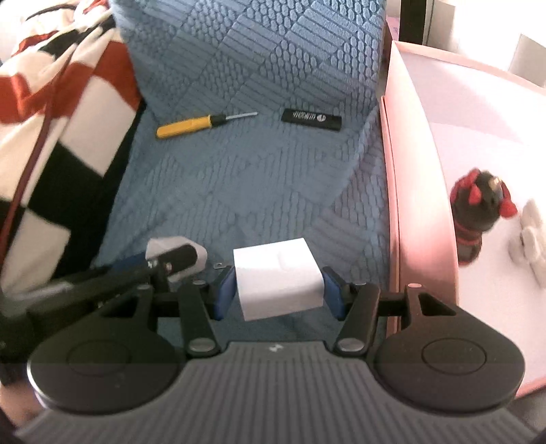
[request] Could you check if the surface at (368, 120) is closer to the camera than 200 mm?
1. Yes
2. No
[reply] 2.
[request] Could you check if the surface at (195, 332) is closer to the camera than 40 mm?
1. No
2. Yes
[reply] 1.
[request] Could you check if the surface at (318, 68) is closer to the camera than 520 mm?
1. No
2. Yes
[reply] 2.
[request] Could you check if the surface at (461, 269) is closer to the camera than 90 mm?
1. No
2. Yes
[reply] 1.
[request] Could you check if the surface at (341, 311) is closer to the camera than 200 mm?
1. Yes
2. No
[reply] 1.
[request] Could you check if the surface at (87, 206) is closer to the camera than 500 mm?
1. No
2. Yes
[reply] 2.
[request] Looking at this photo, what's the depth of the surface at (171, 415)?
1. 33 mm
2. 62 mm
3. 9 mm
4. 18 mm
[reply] 1.
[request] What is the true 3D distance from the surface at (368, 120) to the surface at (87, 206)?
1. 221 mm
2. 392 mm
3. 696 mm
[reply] 2.
